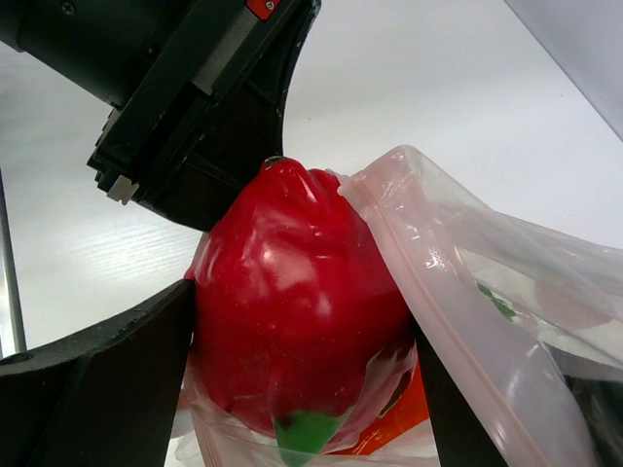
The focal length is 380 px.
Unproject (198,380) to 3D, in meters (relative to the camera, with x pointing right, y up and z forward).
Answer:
(-0.040, -0.051, 0.135)

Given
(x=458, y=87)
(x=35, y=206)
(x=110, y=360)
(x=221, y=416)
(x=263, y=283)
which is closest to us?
(x=110, y=360)

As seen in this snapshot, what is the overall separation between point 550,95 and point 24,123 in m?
0.643

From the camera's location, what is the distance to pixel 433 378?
4.45 inches

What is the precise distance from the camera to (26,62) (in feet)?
1.329

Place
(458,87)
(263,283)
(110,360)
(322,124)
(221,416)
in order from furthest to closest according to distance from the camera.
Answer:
(458,87) > (322,124) > (221,416) > (263,283) > (110,360)

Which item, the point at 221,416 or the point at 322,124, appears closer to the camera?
the point at 221,416

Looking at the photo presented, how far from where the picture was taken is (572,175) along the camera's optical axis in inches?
18.33

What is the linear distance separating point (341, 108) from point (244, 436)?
0.387 m

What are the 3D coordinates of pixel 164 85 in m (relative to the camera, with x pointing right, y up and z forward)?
(-0.046, 0.047, 0.118)

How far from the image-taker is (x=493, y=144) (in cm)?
46.3

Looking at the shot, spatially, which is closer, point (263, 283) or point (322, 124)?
point (263, 283)

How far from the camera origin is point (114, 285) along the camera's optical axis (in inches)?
12.69

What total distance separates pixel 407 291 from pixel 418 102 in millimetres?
412

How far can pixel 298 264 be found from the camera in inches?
4.48

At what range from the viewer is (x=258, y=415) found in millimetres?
125

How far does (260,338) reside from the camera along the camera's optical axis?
0.372 feet

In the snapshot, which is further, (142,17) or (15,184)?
(15,184)

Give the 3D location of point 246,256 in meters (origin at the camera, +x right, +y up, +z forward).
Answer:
(-0.020, -0.006, 0.119)

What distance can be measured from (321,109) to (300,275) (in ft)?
1.197

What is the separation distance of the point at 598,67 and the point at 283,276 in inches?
25.49

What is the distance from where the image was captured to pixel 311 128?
425 millimetres

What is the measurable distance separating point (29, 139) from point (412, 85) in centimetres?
43.2
